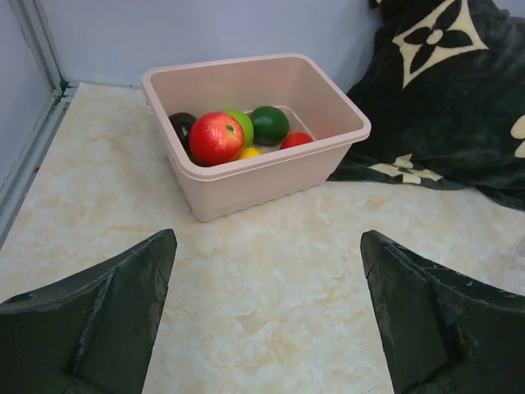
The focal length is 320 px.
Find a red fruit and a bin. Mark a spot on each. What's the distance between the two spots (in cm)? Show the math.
Red fruit: pixel (216, 138), depth ≈ 44.3 cm
Bin: pixel (271, 176), depth ≈ 44.6 cm
Offset in the image plane ≈ 9.3 cm
Depth offset = 44.6 − 44.3 = 0.3 cm
Straight-line distance = √(offset in the image plane² + depth offset²) = √(9.3² + 0.3²) = 9.3 cm
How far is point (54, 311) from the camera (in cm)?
6.7
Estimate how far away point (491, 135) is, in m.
0.54
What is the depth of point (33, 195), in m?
0.46
